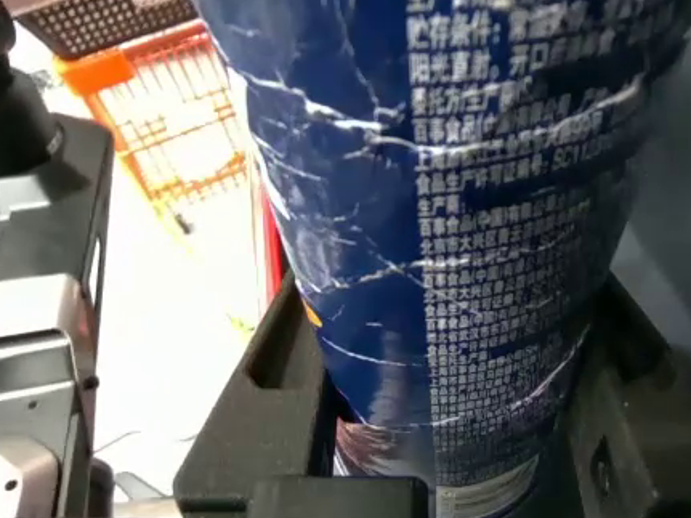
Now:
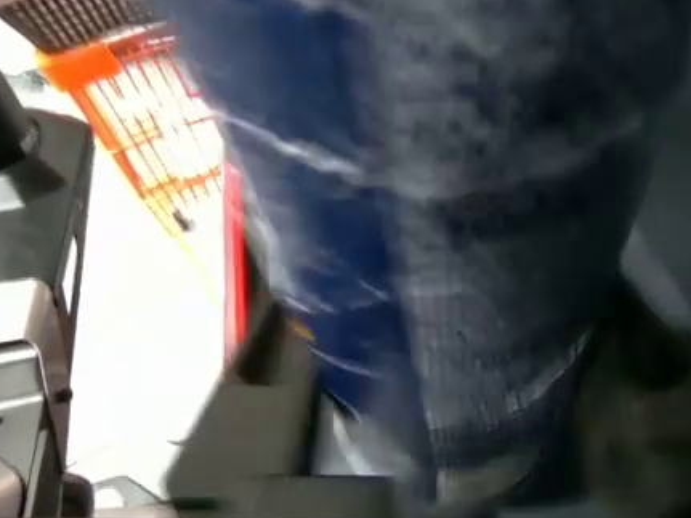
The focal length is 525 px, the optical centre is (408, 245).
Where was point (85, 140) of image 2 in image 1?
[107, 143]
